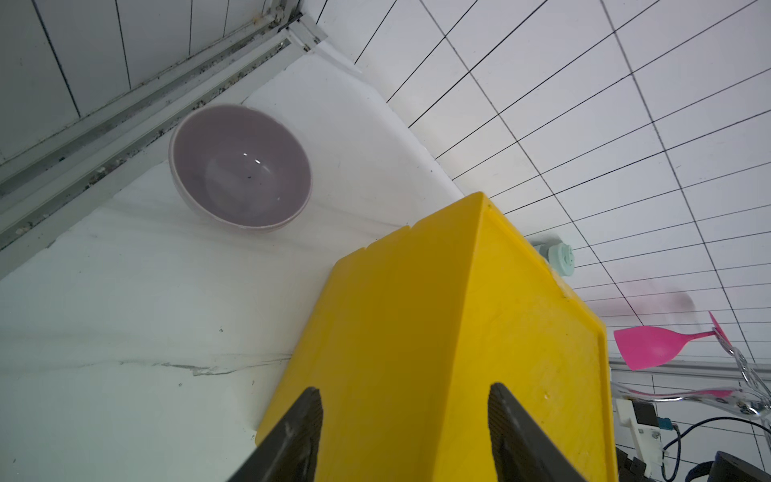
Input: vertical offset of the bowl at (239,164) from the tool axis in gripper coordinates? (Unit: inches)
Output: up 1.0 inches
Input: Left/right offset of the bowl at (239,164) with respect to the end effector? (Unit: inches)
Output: left 6.8 inches
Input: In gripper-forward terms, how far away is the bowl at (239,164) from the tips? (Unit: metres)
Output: 0.232 metres
